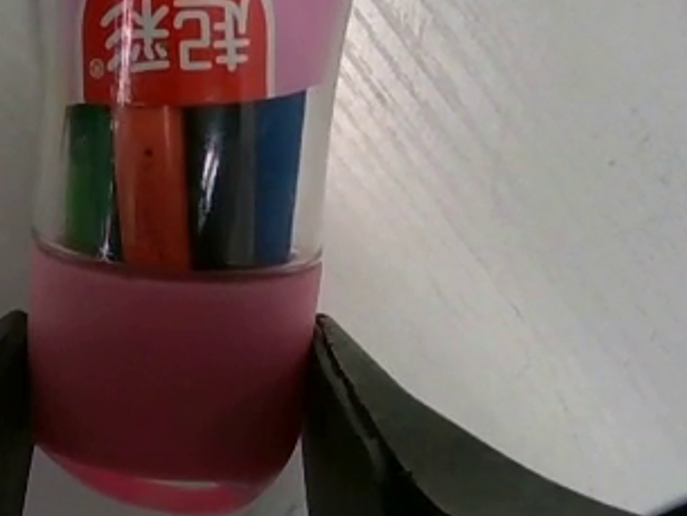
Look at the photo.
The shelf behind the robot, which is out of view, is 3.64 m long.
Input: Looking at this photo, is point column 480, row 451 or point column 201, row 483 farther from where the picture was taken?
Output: Point column 201, row 483, by depth.
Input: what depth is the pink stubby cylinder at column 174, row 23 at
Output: It's about 4.2 inches away.
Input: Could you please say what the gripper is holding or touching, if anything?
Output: The gripper appears to be holding the pink lower part of a clear container with coloured items inside.
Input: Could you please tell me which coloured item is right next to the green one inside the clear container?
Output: The orange item is right next to the green one.
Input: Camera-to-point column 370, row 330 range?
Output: Somewhere near 6.4 inches.
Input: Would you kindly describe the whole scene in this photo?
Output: A close-up view shows a clear container with a pink lower part and a red label with white characters, with green, orange, black and blue items visible inside. Dark gripper fingers are on either side of its lower part. The background is a pale, whitish surface with some faint streaks.
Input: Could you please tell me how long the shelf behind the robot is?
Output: 3.64 m
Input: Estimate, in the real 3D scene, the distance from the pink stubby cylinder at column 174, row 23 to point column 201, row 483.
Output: 2.5 inches
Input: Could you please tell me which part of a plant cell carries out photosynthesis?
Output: The chloroplast
